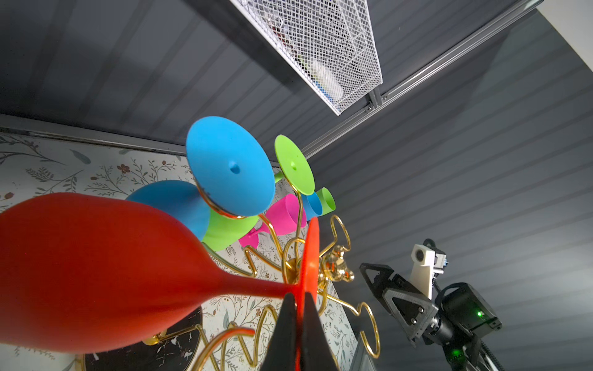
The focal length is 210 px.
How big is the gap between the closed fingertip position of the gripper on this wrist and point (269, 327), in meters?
0.483

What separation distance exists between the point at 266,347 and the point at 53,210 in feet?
1.621

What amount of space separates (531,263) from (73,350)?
37.59 inches

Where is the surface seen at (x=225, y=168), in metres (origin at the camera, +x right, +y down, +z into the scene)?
(-0.051, -0.011, 0.147)

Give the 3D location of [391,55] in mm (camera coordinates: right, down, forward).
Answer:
(265, -342, 582)

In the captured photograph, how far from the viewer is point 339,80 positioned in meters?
0.410

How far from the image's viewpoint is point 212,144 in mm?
145

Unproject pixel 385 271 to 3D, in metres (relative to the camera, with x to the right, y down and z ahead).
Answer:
(0.189, 0.169, 0.440)

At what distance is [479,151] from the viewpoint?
0.666m

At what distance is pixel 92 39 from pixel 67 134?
0.536 ft

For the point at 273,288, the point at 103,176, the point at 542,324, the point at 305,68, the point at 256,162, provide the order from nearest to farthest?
the point at 273,288 < the point at 256,162 < the point at 305,68 < the point at 103,176 < the point at 542,324

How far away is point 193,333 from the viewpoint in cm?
34.3

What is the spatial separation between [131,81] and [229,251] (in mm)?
364

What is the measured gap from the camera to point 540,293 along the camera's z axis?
0.601 metres

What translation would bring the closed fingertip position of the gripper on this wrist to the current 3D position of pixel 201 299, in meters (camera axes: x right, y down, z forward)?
(-0.049, 0.005, 0.015)

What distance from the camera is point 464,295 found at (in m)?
0.384

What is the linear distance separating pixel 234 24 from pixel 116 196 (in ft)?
1.092

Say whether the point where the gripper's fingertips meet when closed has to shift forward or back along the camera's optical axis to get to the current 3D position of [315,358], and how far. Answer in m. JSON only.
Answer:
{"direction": "back", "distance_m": 0.034}

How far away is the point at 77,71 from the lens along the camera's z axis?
0.296 meters

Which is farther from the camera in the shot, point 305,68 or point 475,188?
point 475,188

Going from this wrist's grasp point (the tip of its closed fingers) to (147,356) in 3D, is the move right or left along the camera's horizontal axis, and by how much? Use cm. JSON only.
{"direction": "left", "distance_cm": 20.5}

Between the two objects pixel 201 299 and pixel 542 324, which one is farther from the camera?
pixel 542 324

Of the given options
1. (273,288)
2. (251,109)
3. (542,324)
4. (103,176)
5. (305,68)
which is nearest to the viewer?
(273,288)

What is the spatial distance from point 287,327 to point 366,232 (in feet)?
2.688

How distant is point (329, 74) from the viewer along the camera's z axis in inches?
15.64

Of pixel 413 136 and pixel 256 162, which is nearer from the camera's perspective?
pixel 256 162

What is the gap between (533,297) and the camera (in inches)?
23.89
